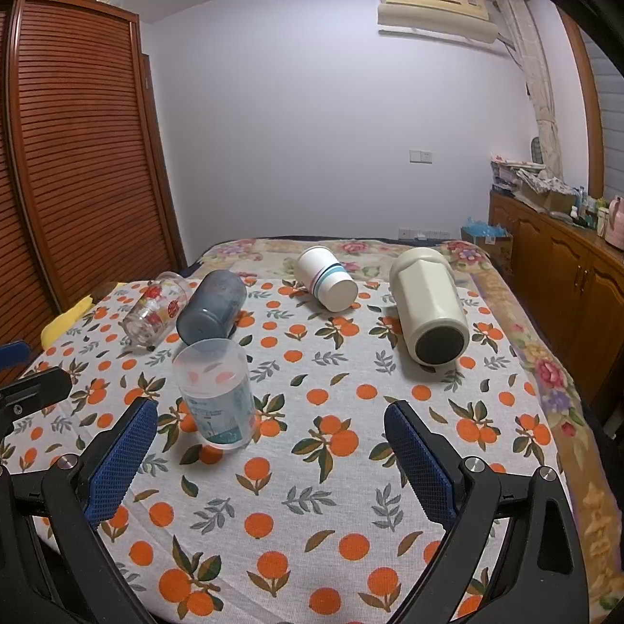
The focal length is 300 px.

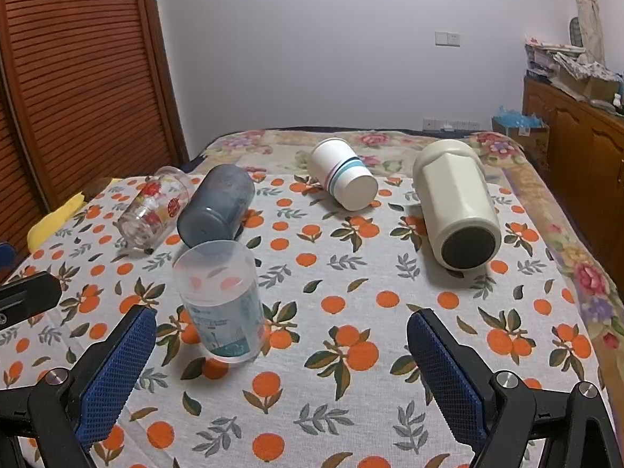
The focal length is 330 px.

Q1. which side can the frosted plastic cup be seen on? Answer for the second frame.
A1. left

